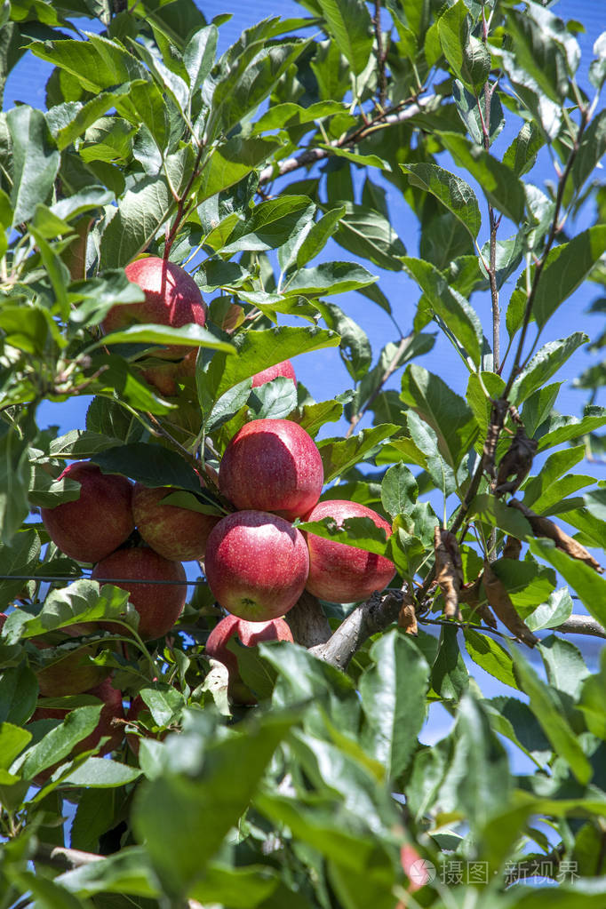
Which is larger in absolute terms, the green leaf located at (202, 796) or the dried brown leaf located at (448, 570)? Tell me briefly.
The green leaf, by longest dimension.
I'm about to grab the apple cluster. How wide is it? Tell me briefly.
Roughly 0.242 metres.
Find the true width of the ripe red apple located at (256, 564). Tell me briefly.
roughly 0.076 metres
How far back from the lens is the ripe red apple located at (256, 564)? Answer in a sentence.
The camera is 0.858 metres from the ripe red apple located at (256, 564).
